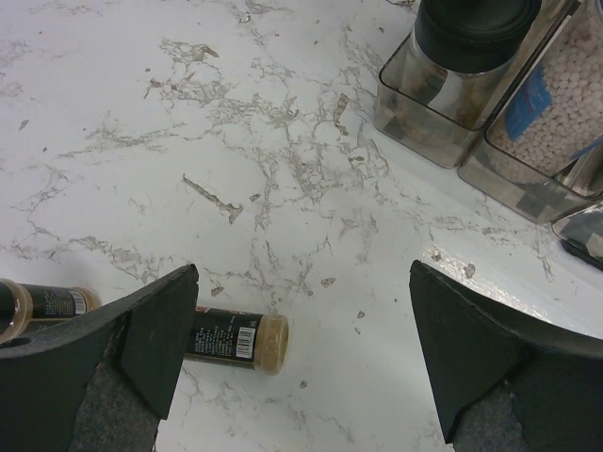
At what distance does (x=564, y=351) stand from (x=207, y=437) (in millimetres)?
259

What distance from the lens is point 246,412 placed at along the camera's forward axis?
260 mm

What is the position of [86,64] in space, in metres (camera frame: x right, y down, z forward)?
(-0.213, -0.157, 0.353)

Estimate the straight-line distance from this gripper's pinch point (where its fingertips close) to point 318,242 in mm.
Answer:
138

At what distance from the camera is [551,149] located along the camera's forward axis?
23.0 cm

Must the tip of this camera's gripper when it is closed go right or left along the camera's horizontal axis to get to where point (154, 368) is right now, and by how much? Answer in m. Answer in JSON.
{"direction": "left", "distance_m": 0.043}

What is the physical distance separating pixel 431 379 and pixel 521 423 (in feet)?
0.180

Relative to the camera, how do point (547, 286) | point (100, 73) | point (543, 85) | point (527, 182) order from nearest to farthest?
point (543, 85)
point (527, 182)
point (547, 286)
point (100, 73)

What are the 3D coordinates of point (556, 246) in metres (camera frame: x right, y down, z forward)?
(0.182, 0.014, 0.268)

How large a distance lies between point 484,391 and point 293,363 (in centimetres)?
19.5

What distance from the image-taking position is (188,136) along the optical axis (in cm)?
32.1

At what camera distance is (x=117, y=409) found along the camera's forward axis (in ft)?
0.285

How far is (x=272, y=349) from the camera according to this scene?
237 millimetres

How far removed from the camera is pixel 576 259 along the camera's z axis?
264mm

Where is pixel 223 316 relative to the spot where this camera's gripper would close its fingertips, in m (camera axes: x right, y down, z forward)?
(-0.054, 0.042, 0.099)

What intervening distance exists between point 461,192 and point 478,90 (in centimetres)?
8.4

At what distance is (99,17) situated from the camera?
1.202 ft

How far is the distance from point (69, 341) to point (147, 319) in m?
0.028

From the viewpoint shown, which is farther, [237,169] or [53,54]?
[53,54]

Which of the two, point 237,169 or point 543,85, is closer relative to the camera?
point 543,85

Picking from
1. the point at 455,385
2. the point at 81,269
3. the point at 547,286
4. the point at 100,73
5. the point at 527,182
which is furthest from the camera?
the point at 100,73

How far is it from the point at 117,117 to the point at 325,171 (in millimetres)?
198

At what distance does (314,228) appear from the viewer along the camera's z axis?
0.289m

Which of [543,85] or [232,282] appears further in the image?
[232,282]

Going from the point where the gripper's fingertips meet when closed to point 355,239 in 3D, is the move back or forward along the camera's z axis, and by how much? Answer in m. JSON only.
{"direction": "forward", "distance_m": 0.135}

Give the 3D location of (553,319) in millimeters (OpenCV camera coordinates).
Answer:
(172, 65, 256)

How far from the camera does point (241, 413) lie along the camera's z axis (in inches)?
10.24
